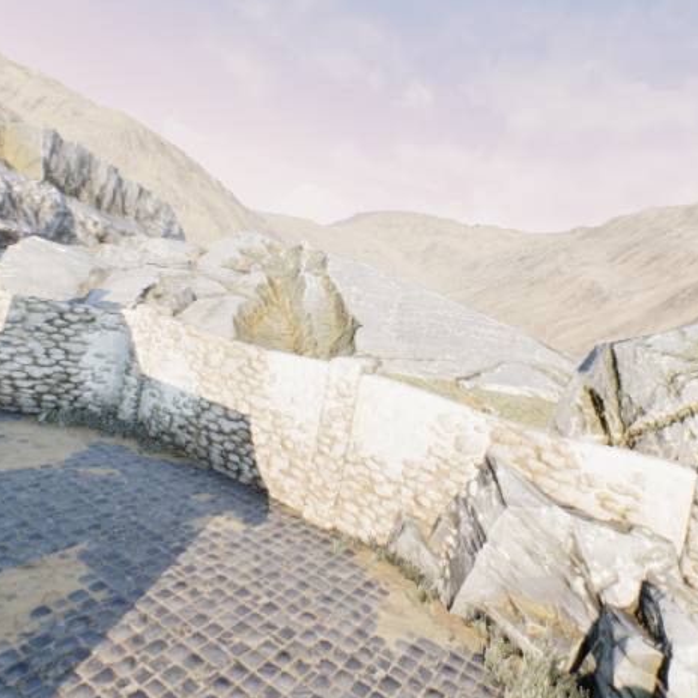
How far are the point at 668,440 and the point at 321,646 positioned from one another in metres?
6.21

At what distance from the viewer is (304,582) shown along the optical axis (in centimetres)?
810

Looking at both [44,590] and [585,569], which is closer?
[585,569]

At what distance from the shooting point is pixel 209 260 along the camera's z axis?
2204cm

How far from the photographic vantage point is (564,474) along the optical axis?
741 centimetres

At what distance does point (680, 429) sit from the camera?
7644 millimetres

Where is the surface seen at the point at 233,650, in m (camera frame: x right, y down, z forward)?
(-1.37, 3.71, 6.61)

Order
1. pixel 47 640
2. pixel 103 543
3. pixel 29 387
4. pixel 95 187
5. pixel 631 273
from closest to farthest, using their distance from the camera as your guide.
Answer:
pixel 47 640 → pixel 103 543 → pixel 29 387 → pixel 95 187 → pixel 631 273

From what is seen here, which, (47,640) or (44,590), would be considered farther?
(44,590)

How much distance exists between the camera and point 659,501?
262 inches

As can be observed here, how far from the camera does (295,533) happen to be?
952 cm

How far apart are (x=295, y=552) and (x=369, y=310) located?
327 inches

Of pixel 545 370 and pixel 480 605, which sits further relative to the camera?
pixel 545 370

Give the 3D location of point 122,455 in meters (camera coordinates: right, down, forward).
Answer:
(-5.03, 2.32, 11.88)

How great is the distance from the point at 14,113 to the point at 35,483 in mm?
76328

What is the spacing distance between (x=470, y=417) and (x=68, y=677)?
6.07 m

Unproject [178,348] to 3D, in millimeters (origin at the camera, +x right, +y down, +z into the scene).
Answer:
(-4151, -89, 12571)

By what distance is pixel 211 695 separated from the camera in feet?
19.5

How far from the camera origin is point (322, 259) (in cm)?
2147

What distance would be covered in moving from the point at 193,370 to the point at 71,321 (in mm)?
3829

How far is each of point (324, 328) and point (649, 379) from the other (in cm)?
977

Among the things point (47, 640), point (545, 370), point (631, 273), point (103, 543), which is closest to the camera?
point (47, 640)

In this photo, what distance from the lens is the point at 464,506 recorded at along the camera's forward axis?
324 inches
